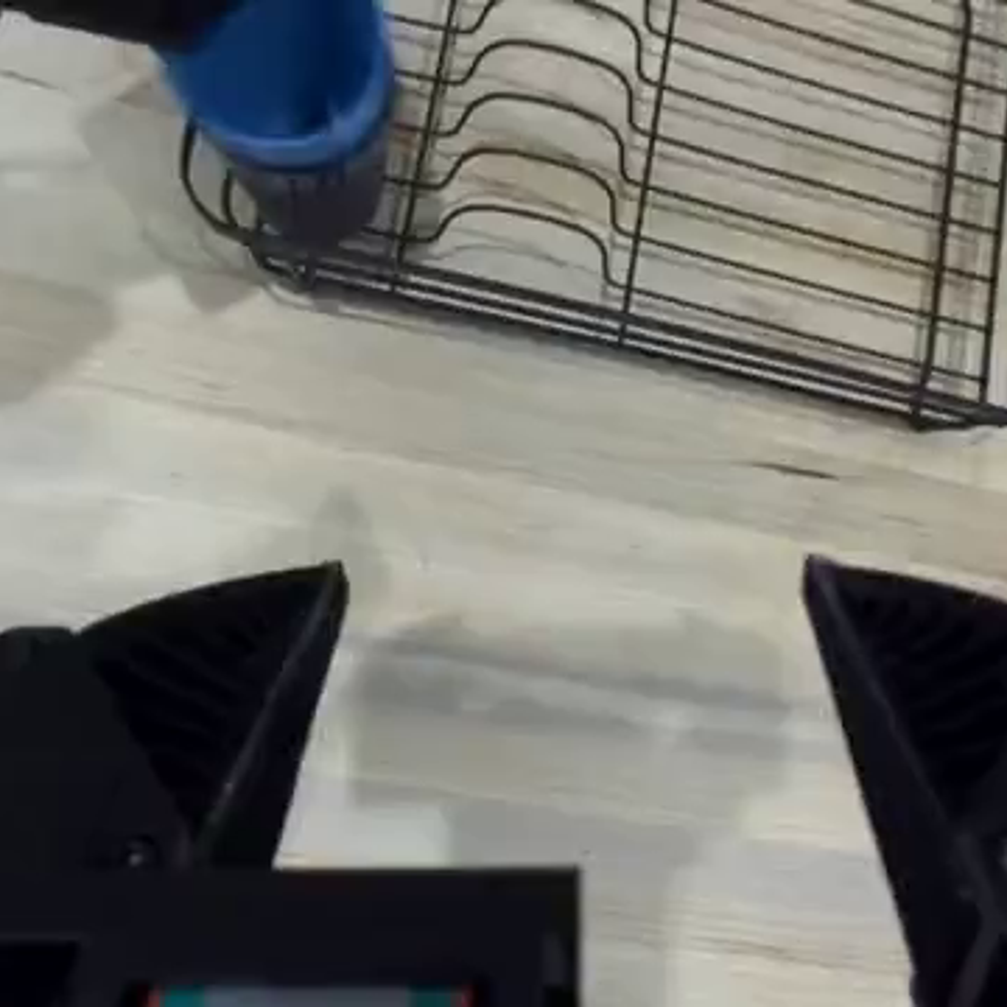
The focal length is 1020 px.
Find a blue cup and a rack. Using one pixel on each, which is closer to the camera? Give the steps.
Blue cup: pixel (281, 79), depth: about 39.3 cm
Rack: pixel (790, 194), depth: about 53.5 cm
Depths: 39.3 < 53.5
Answer: blue cup
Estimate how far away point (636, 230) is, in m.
0.514
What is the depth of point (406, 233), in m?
0.491
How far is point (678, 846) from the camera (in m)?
0.478
